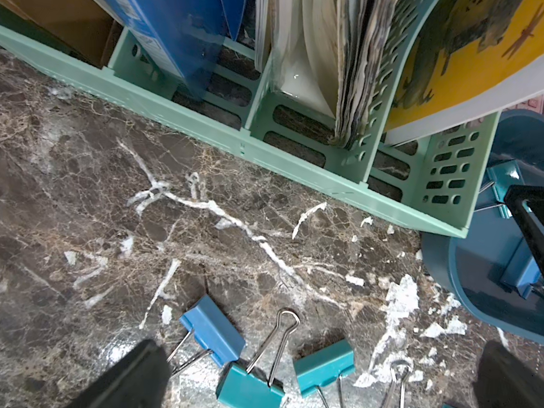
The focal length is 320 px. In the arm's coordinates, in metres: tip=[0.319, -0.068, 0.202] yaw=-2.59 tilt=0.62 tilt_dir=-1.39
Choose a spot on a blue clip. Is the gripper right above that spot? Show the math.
Blue clip: at (205, 322)
Where the gripper would land: (263, 260)
Gap right in the image ≈ -0.045 m
Gap up in the image ≈ -0.038 m
Image right, in the arm's axes = (cos(yaw), sin(yaw)) = (cos(-2.59), sin(-2.59)) = (-0.852, -0.524)
Image up, in the arm's axes = (-sin(yaw), cos(yaw)) = (0.524, -0.852)
Move = gap right × image right + gap up × image up = -0.045 × (-0.852, -0.524) + (-0.038) × (0.524, -0.852) = (0.018, 0.056) m
Goal = tip + move = (0.319, -0.068) + (0.018, 0.056) = (0.337, -0.012) m
Length of the move = √(0.018² + 0.056²) = 0.059 m
Lined up (within 0.02 m)? 0.059 ≥ 0.02, so no
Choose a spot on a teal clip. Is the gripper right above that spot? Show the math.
Teal clip: at (253, 396)
Where the gripper would land: (263, 260)
Gap right in the image ≈ -0.008 m
Gap up in the image ≈ -0.099 m
Image right, in the arm's axes = (cos(yaw), sin(yaw)) = (cos(-2.59), sin(-2.59)) = (-0.852, -0.524)
Image up, in the arm's axes = (-sin(yaw), cos(yaw)) = (0.524, -0.852)
Move = gap right × image right + gap up × image up = -0.008 × (-0.852, -0.524) + (-0.099) × (0.524, -0.852) = (-0.045, 0.089) m
Goal = tip + move = (0.319, -0.068) + (-0.045, 0.089) = (0.274, 0.021) m
Length of the move = √((-0.045)² + 0.089²) = 0.100 m
Lined up (within 0.02 m)? 0.100 ≥ 0.02, so no
